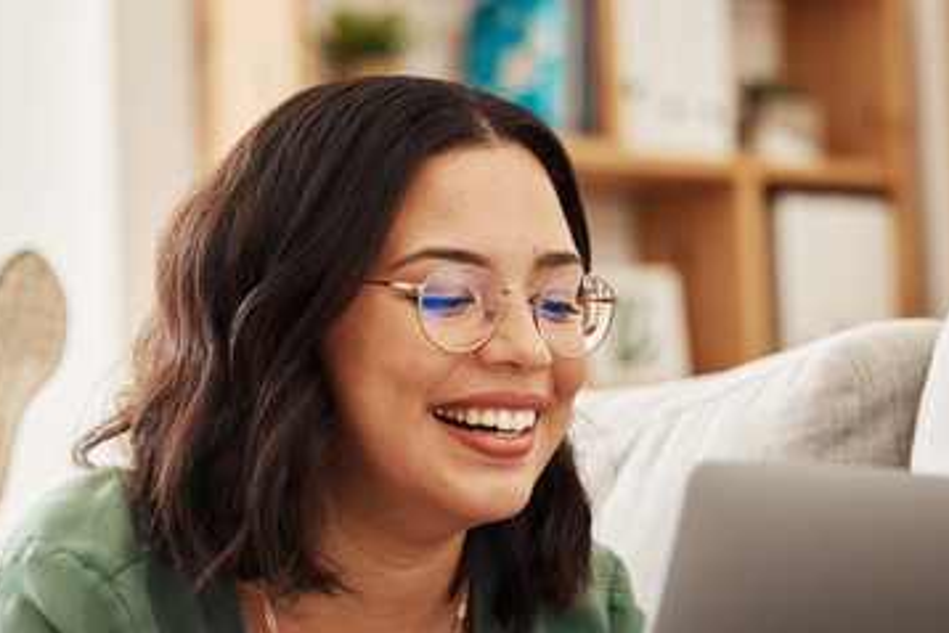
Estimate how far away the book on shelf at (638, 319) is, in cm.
254.5
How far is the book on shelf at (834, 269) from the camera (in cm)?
264.6
